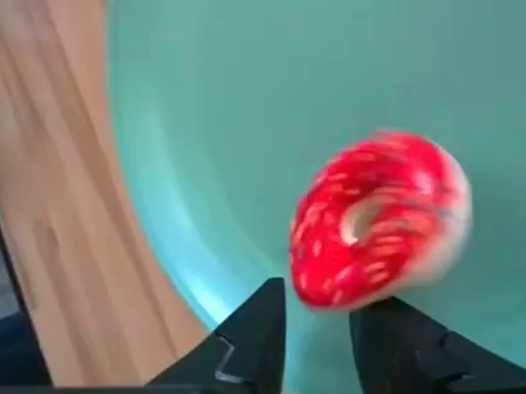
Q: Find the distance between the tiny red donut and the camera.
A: 87 millimeters
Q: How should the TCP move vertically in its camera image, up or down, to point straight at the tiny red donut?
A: Up
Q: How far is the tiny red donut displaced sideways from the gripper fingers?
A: Right: 9 millimeters
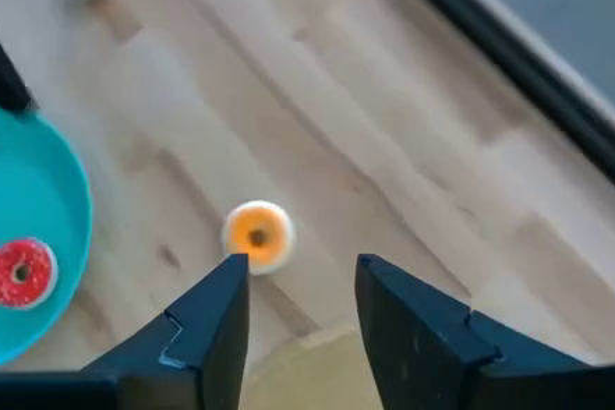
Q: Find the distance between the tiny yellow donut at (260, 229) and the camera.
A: 319 millimeters
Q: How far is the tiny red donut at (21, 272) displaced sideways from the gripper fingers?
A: Left: 186 millimeters
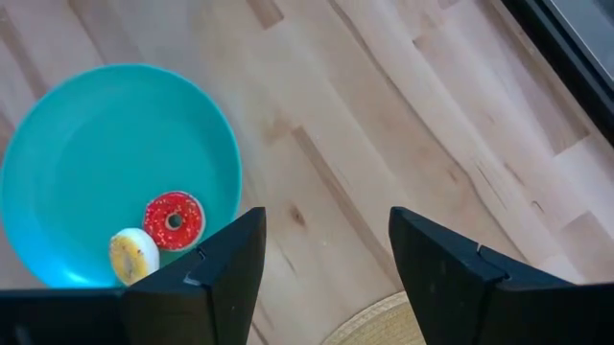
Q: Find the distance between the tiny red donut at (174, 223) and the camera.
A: 259 millimeters
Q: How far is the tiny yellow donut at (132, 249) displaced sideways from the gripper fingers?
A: Left: 143 millimeters
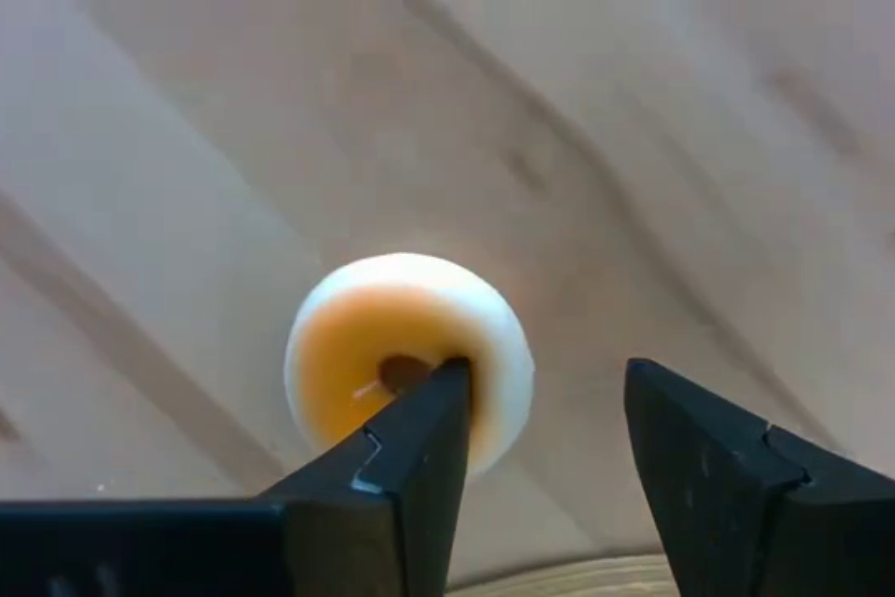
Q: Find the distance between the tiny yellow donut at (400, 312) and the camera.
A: 97 millimeters
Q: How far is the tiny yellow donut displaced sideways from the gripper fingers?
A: Left: 30 millimeters
